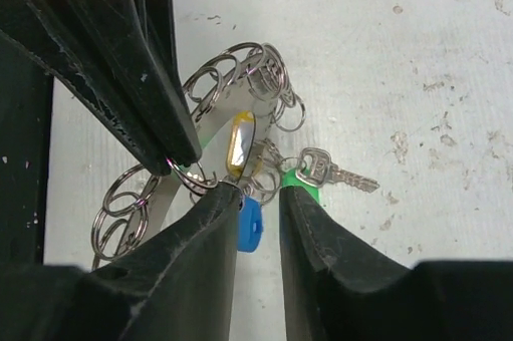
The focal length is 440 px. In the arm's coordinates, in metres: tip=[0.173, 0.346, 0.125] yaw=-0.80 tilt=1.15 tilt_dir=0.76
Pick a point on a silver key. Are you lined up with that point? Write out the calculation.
Silver key: pixel (324, 173)
Going straight down, the gripper lands at: (257, 227)
Gap right in the image ≈ 0.042 m
Gap up in the image ≈ 0.033 m
Image right, in the arm's axes = (cos(yaw), sin(yaw)) = (cos(-0.80), sin(-0.80)) = (0.697, -0.717)
Image up, in the arm's axes = (-sin(yaw), cos(yaw)) = (0.717, 0.697)
Move = gap right × image right + gap up × image up = 0.042 × (0.697, -0.717) + 0.033 × (0.717, 0.697) = (0.053, -0.007) m
Goal = tip + move = (0.173, 0.346) + (0.053, -0.007) = (0.226, 0.339) m
Distance to move = √(0.053² + (-0.007)²) = 0.053 m
Lined up (within 0.02 m)? 0.053 ≥ 0.02, so no
